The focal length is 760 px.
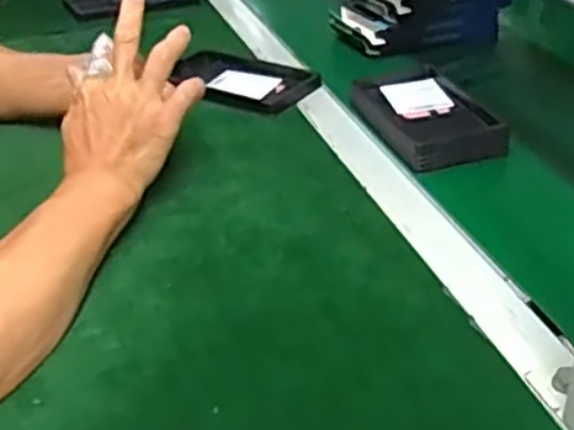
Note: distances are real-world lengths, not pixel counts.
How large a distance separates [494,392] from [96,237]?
28.4cm

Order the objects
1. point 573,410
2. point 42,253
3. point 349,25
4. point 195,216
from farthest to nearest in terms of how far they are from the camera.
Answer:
point 349,25 → point 195,216 → point 42,253 → point 573,410

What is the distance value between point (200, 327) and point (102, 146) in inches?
6.67

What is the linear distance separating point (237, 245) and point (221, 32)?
585mm

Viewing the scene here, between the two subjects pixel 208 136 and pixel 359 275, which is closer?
pixel 359 275

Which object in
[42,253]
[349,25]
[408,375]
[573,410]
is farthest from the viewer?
[349,25]

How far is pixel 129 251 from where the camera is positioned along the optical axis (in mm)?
582

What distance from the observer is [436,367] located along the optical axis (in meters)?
0.444

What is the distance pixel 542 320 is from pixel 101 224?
12.03 inches

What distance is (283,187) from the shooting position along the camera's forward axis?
647 millimetres

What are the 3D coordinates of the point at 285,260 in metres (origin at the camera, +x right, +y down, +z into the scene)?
(-0.001, 0.034, 0.554)

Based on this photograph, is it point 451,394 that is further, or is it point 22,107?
point 22,107

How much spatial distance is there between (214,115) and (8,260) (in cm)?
33.8

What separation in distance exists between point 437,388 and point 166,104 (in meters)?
0.302

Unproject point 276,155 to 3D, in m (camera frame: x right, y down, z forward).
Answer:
(-0.008, -0.052, 0.697)

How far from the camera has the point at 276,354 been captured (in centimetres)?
46.5

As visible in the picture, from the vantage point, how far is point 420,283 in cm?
51.8

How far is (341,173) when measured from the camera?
653 millimetres

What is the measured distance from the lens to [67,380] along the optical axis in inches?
18.14

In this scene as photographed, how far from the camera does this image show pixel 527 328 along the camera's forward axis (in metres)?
0.471

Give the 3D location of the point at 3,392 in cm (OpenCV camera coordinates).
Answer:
(-15.9, 10.1, 44.1)

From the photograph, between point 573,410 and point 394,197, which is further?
point 394,197

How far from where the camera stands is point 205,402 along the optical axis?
1.419 feet
